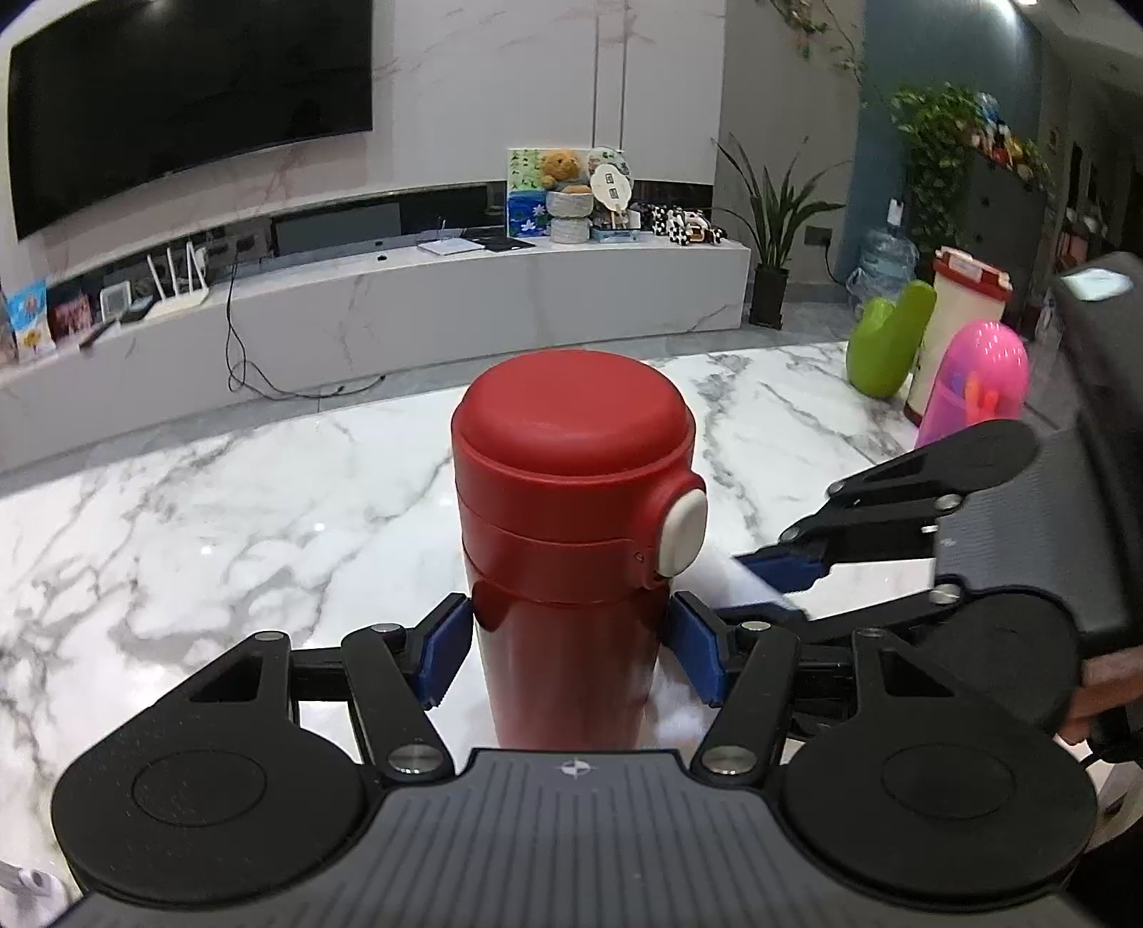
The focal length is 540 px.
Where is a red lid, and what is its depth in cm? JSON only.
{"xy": [561, 414], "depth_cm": 10.9}
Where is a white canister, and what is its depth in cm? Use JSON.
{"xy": [974, 291], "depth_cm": 37.1}
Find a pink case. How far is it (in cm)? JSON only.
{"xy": [982, 378], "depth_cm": 33.4}
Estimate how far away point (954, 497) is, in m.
0.149
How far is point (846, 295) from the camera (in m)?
2.161
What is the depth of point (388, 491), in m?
0.371
